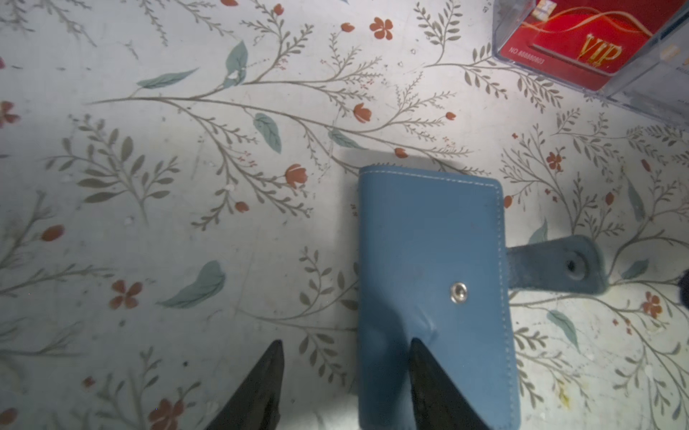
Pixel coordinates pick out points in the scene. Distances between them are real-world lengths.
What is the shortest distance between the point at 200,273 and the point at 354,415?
9.3 centimetres

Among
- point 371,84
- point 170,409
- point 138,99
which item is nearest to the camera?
point 170,409

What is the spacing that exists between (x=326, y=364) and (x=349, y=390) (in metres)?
0.016

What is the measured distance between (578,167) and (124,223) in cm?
27.0

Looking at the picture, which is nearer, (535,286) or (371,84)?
(535,286)

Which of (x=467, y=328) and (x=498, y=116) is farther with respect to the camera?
(x=498, y=116)

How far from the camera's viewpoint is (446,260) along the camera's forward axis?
4.35 inches

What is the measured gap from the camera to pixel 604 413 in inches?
5.38

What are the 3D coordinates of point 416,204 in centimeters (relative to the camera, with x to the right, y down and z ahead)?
(3.3, -0.5, 11.3)

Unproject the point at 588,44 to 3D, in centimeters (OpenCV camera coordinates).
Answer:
(16.2, -10.7, 16.0)

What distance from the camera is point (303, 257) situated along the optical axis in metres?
0.120

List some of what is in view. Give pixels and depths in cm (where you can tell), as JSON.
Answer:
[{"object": "card holder", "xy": [429, 242], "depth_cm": 11.1}, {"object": "clear acrylic rack", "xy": [596, 48]}]

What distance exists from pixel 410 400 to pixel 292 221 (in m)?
0.088

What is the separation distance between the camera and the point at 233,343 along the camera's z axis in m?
0.107

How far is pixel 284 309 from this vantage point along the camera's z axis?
0.114 m

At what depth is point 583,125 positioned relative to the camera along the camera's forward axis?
17.7 cm

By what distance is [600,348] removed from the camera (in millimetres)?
144

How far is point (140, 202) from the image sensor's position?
0.110 metres
